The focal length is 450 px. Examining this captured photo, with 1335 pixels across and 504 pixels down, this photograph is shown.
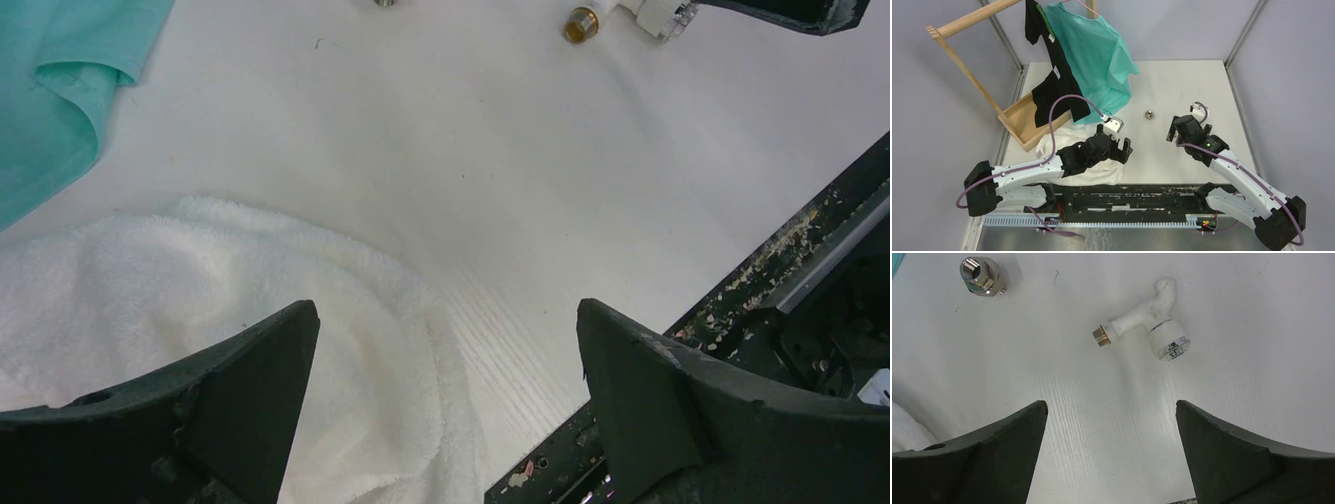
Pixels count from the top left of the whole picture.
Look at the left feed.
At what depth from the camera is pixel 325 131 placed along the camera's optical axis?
0.302 metres

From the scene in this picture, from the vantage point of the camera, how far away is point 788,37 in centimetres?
39.9

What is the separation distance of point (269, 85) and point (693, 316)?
34.4 centimetres

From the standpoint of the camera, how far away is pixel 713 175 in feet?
1.166

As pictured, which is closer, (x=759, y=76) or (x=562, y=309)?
(x=562, y=309)

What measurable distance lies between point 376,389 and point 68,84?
0.255 m

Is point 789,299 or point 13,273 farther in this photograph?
point 789,299

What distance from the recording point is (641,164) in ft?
1.128

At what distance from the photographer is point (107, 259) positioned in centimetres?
19.1

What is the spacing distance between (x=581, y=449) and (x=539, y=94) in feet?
0.836

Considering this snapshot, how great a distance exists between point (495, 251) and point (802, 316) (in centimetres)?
23.6

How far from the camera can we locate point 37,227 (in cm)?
25.8

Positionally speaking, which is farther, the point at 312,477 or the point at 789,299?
the point at 789,299

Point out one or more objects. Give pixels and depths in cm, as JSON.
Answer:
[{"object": "white towel", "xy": [210, 294], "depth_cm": 20.1}]

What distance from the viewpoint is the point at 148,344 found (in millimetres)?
177

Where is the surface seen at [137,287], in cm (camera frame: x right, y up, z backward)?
(-12.9, -1.4, -18.4)

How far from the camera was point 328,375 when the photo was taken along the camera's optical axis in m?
0.200

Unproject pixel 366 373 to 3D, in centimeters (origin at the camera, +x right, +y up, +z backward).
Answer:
(-4.1, -5.7, -21.4)
